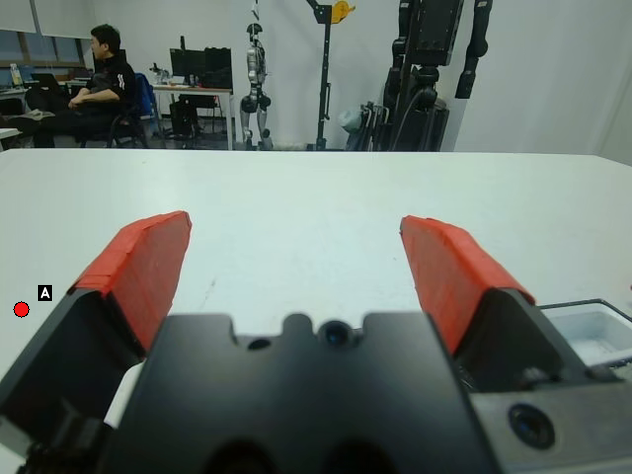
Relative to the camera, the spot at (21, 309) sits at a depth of 21 cm.
